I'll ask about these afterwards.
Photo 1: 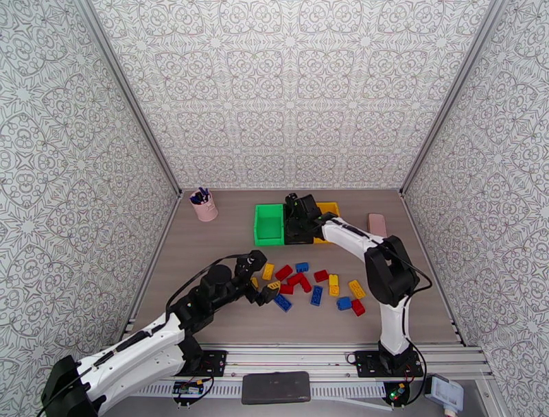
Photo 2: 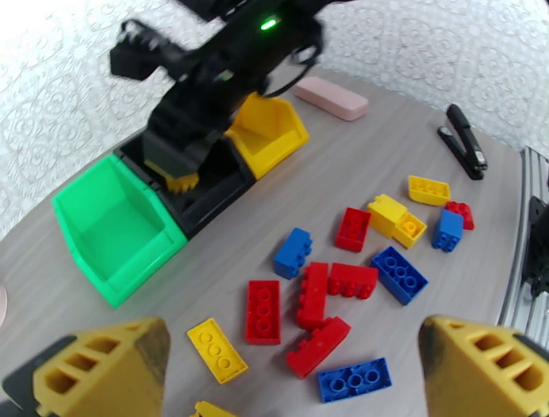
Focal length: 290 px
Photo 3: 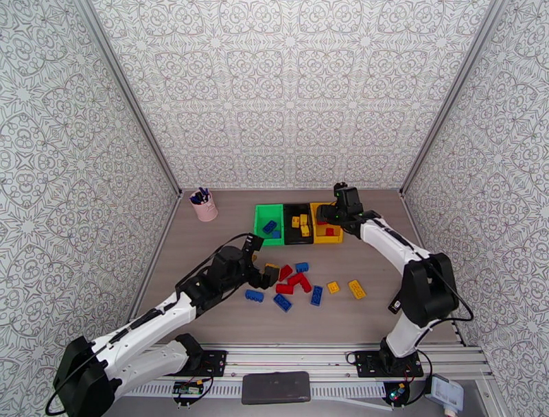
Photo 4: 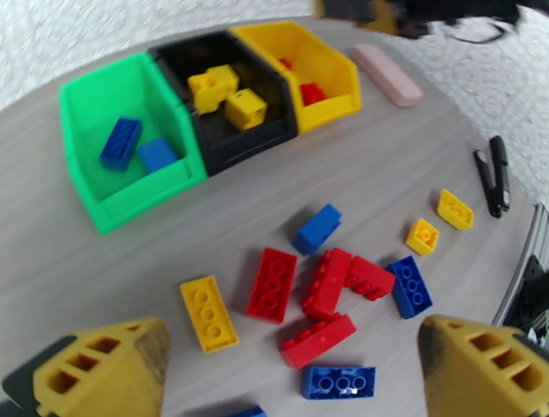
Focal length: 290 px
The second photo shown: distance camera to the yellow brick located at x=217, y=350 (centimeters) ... 24
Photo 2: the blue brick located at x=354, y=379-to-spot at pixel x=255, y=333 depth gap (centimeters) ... 3
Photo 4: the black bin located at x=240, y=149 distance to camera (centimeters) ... 29
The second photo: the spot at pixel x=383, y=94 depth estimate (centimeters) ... 61
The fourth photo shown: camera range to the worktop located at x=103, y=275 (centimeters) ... 22
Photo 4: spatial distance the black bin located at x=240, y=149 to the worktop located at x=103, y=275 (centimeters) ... 19
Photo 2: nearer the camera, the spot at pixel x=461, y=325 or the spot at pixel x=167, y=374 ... spot at pixel x=461, y=325
